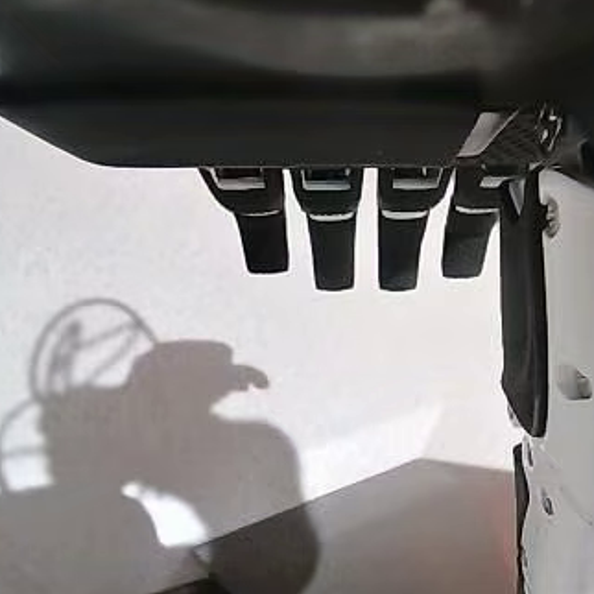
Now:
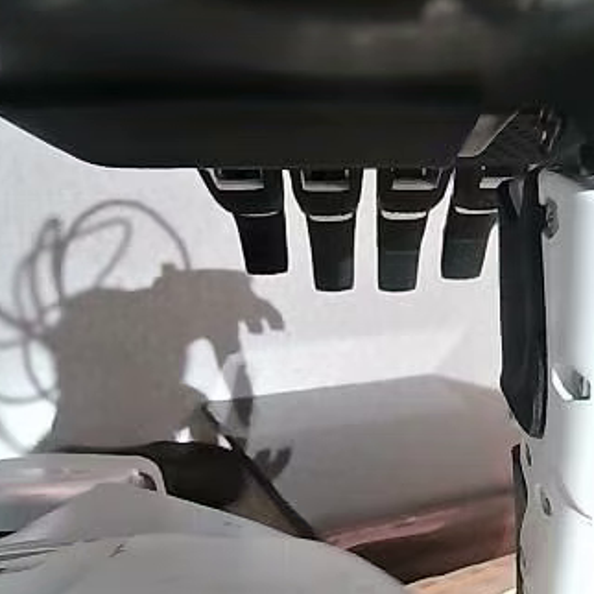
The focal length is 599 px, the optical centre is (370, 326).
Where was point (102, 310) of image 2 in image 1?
[70, 475]
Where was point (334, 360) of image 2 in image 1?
[320, 467]
